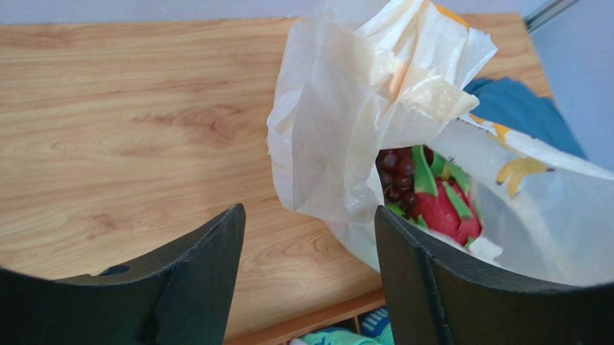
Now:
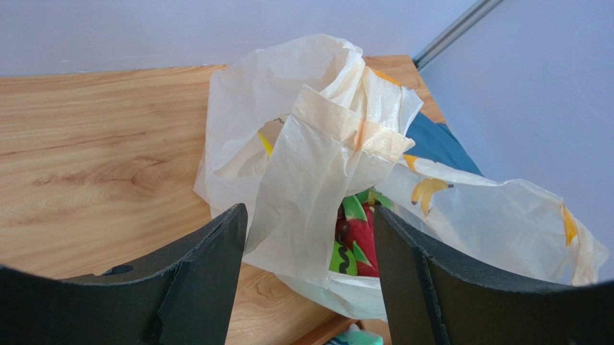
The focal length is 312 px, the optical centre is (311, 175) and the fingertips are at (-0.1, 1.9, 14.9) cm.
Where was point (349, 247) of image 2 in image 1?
[415, 219]
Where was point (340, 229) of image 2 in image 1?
[406, 201]
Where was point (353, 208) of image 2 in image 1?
[424, 180]
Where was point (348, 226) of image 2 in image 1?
[415, 199]
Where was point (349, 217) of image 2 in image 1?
[419, 189]
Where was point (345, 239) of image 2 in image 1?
[411, 211]
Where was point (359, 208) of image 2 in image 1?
[431, 181]
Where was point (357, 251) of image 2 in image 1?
[422, 225]
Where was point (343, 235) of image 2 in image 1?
[409, 208]
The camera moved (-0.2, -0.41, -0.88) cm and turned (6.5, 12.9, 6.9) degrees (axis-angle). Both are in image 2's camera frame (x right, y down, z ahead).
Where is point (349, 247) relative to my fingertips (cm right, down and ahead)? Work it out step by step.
Match in image 1: (415, 219)
Lens distortion: small
Without the rotation = (415, 219) rotated by (-6.5, -12.9, -6.9) degrees = (349, 244)
Shift in y = 244 - 247 = -3 px, too small to triangulate
Depth by eye ~ 40.0 cm
Right of the camera = (x - centre x) * depth / focal length = (349 - 311) * 40.0 / 312 = 4.9 cm
Down from the camera = (y - centre y) * depth / focal length = (247 - 175) * 40.0 / 312 = 9.2 cm
From the fingertips = (right, down, depth) - fingertips = (4.9, 9.2, 40.0) - (-0.1, 1.9, 14.9) = (5.0, 7.3, 25.1) cm
Would the fingertips close on that exact spot? no
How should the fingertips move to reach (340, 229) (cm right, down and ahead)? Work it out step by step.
Match in image 1: (406, 201)
Lens distortion: small
Without the rotation = (406, 201) rotated by (-6.5, -12.9, -6.9) degrees = (338, 228)
Shift in x = 338 - 340 = -2 px, too small to triangulate
Depth by eye ~ 41.1 cm
Right of the camera = (x - centre x) * depth / focal length = (340 - 311) * 41.1 / 312 = 3.8 cm
Down from the camera = (y - centre y) * depth / focal length = (229 - 175) * 41.1 / 312 = 7.1 cm
From the fingertips = (right, down, depth) - fingertips = (3.8, 7.1, 41.1) - (-0.1, 1.9, 14.9) = (3.9, 5.2, 26.2) cm
Would the fingertips close on that exact spot? no
